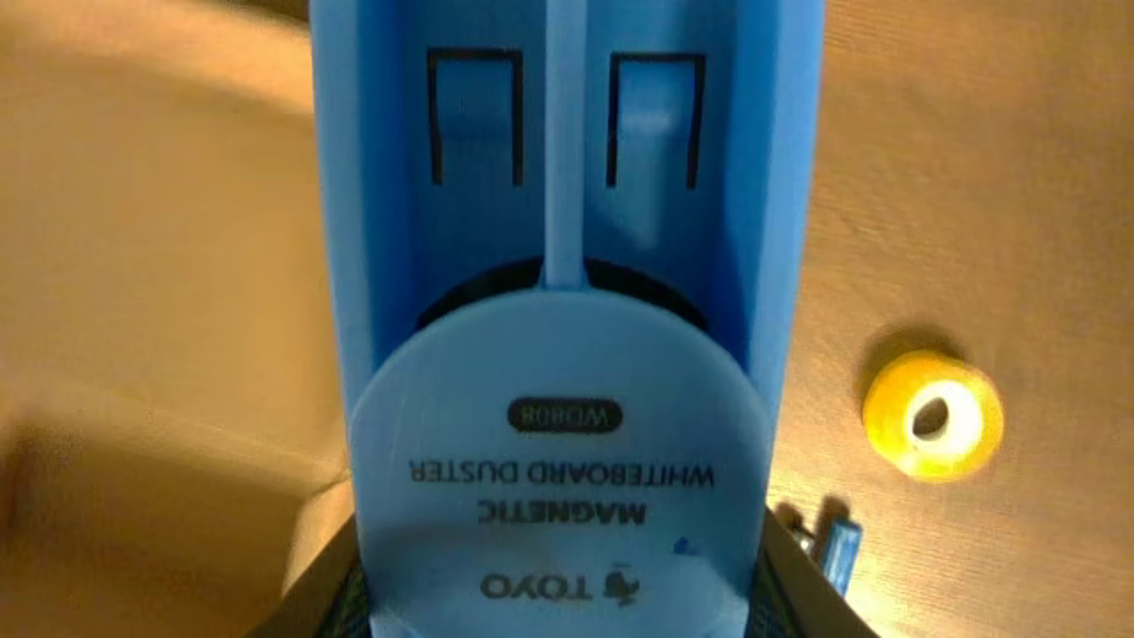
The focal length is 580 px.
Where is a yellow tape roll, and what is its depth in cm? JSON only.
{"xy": [931, 408], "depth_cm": 27.1}
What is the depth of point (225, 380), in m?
0.286
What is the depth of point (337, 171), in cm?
6.3
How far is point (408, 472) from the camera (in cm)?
6.8
